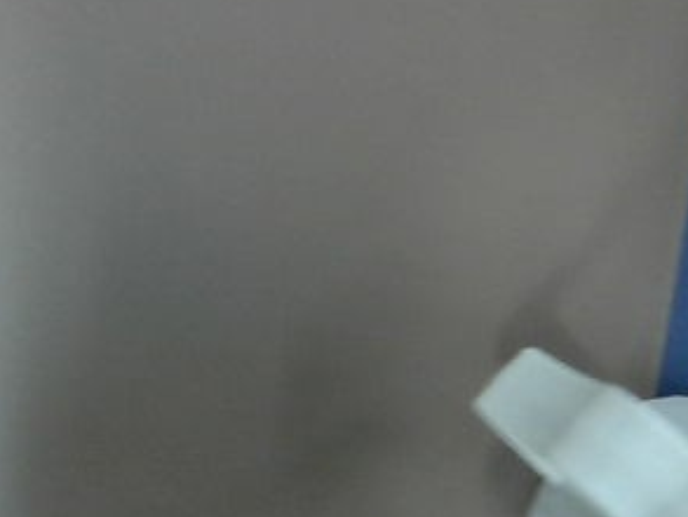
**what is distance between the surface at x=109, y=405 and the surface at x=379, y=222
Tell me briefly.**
That's roughly 8.3 centimetres.

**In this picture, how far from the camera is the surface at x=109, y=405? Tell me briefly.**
I'd say 27.3 centimetres.

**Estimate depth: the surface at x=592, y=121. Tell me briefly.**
I'd say 27.7 centimetres.

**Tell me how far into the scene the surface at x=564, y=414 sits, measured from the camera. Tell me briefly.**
24.8 centimetres, roughly.

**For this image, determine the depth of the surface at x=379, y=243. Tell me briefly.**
The camera is 27.5 centimetres from the surface at x=379, y=243.

